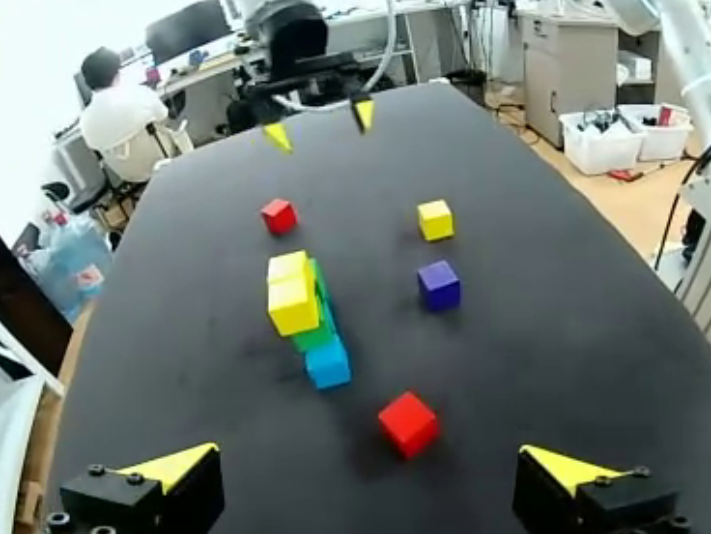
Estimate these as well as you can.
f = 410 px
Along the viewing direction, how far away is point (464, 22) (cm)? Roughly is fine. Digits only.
238
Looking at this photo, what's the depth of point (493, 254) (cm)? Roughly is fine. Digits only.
41
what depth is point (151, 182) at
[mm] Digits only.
795
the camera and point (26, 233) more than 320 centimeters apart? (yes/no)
No.
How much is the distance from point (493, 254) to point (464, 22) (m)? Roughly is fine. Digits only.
2.66
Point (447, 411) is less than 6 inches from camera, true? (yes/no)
No.
